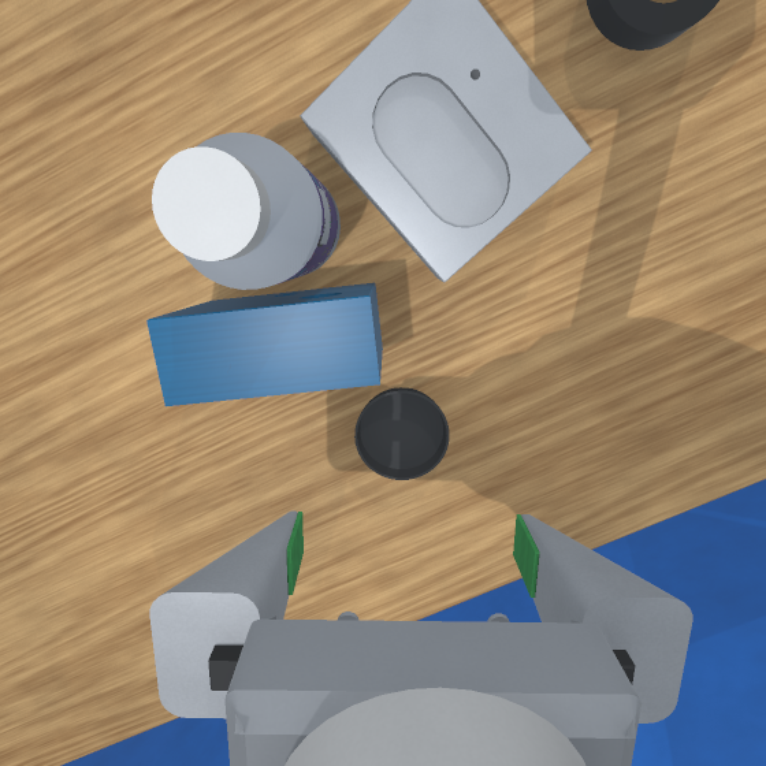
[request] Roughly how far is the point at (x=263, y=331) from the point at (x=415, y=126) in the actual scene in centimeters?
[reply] Approx. 10.8 cm
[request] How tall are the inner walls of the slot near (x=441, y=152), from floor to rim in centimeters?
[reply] Approx. 0.5 cm
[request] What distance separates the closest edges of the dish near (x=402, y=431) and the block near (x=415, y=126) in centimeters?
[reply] Approx. 5.8 cm
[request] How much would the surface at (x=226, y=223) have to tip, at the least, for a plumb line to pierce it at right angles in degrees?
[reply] Approx. 0 deg
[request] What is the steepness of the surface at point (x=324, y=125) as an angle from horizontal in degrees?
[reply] Approx. 0 deg
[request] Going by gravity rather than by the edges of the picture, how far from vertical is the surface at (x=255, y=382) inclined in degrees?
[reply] Approx. 90 deg
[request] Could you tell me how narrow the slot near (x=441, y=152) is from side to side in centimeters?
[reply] Approx. 3.7 cm
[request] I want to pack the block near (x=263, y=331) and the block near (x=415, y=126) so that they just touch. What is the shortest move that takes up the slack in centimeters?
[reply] Approx. 2.5 cm
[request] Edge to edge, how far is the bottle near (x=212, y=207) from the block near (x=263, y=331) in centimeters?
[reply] Approx. 0.7 cm
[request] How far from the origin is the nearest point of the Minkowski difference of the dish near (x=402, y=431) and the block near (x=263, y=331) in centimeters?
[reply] Approx. 2.1 cm
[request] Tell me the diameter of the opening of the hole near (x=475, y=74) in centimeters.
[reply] Approx. 0.4 cm
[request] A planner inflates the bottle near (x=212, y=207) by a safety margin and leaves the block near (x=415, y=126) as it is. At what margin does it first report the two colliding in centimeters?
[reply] Approx. 1.2 cm
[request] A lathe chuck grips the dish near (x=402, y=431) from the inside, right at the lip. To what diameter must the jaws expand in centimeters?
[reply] Approx. 4.7 cm
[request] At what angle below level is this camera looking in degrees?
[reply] Approx. 76 deg
